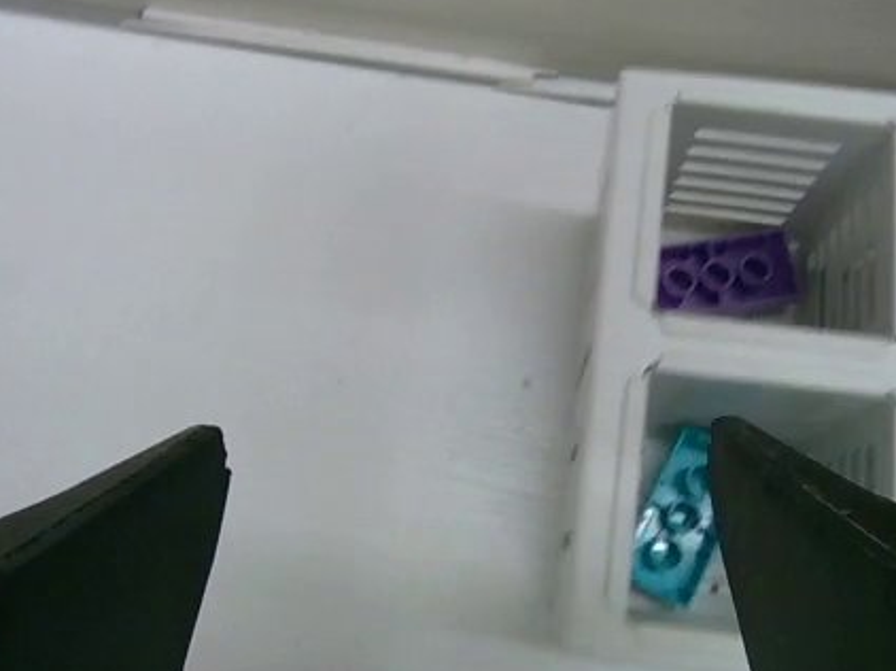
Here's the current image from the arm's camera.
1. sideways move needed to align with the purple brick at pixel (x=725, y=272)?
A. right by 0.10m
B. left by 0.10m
A
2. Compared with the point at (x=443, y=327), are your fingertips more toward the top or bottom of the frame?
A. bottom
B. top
A
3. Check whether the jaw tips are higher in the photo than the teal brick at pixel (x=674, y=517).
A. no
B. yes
B
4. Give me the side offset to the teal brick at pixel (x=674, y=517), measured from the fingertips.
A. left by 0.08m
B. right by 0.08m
B
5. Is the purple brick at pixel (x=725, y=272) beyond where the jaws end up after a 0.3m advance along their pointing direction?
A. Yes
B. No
B
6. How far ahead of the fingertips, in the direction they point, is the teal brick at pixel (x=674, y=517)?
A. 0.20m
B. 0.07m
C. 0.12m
B
